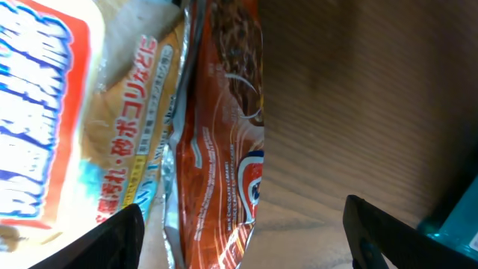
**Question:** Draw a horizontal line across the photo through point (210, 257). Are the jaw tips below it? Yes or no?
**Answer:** No

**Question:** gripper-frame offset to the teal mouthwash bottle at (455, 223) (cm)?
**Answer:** 17.2 to the right; 7.2 down; 7.2 forward

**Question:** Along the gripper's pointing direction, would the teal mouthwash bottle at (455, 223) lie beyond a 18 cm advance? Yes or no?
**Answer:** No

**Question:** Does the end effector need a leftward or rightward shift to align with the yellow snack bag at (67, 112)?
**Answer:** left

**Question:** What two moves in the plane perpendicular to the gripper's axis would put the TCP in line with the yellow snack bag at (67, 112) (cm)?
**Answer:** 6.1 to the left; 4.2 up

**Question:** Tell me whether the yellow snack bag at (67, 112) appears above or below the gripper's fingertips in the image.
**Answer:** Above

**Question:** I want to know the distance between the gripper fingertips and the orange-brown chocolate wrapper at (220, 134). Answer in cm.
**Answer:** 3.6

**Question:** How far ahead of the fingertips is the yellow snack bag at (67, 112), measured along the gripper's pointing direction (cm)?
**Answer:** 1.0

